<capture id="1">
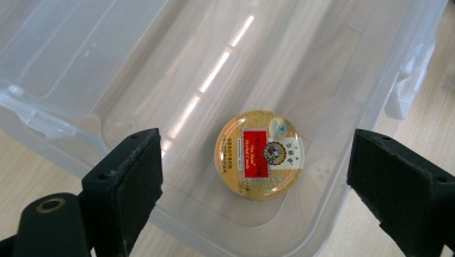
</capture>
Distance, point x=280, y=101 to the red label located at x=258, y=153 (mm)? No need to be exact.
62
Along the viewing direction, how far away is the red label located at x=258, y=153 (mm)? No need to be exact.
200
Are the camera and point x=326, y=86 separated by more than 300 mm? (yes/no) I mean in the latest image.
no
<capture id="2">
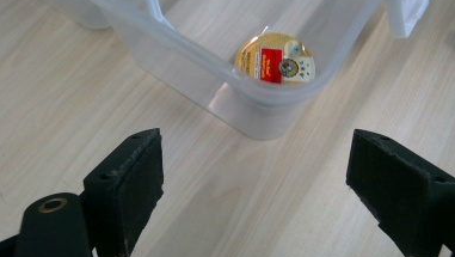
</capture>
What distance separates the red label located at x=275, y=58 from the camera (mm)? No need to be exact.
225
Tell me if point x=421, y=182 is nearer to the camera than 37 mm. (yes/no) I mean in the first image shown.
no
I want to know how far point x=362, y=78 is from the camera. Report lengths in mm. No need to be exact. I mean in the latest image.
249
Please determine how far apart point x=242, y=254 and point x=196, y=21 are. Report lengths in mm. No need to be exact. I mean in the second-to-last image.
218
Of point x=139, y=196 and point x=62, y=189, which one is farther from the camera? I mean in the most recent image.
point x=62, y=189
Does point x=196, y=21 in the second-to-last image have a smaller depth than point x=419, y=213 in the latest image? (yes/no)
no
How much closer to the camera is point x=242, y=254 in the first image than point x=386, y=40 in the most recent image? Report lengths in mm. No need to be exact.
53
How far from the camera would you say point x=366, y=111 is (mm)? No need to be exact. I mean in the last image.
237
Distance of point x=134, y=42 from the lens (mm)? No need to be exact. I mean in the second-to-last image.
256
